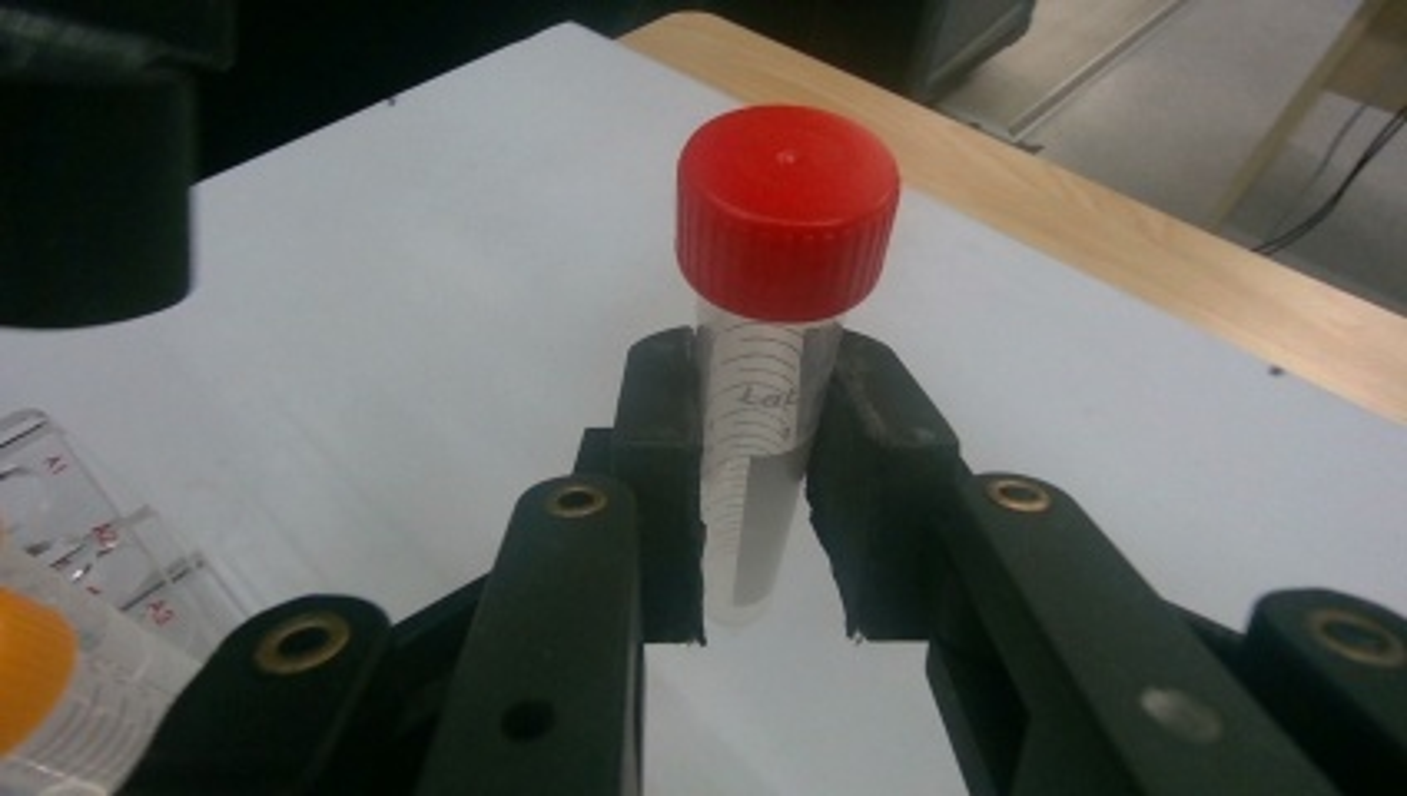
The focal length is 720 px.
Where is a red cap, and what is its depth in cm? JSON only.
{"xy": [788, 174], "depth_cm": 5.7}
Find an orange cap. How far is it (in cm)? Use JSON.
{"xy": [38, 635], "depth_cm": 8.5}
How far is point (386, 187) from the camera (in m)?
0.325
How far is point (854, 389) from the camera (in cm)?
8.1
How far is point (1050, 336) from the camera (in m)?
0.283
